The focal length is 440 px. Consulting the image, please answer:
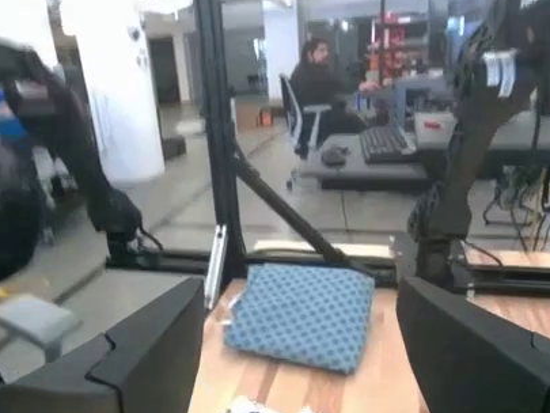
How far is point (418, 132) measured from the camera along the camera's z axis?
142.1 cm

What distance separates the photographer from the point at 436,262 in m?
0.744

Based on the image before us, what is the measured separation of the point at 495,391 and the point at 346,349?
1.802 ft

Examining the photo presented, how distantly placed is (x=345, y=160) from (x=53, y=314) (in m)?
0.936

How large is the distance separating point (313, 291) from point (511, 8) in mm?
439

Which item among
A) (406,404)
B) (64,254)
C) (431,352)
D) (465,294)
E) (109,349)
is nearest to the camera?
(109,349)

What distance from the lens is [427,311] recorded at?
9.0 centimetres

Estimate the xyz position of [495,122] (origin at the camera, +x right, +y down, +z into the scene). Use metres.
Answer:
(0.267, -0.102, 0.546)

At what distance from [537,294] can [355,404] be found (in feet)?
1.316

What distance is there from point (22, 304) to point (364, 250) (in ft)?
2.441

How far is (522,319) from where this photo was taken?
26.28 inches

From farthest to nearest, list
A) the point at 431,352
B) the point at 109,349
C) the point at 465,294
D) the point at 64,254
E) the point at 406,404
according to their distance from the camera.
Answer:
the point at 64,254 > the point at 465,294 > the point at 406,404 > the point at 431,352 > the point at 109,349

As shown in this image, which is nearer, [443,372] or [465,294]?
[443,372]

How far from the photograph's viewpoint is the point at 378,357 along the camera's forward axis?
1.981 ft

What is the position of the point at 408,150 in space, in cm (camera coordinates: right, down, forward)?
(40.7, -17.2, 137.0)

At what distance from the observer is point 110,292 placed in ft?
8.856

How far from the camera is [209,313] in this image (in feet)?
2.407

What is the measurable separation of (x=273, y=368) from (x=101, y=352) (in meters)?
0.566

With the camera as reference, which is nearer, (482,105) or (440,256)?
(482,105)

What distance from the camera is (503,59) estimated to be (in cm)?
48.5

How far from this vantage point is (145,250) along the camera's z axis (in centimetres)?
95.2

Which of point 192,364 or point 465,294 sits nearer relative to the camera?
point 192,364

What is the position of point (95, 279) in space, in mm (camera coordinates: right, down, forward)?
(-1202, 486, 2887)
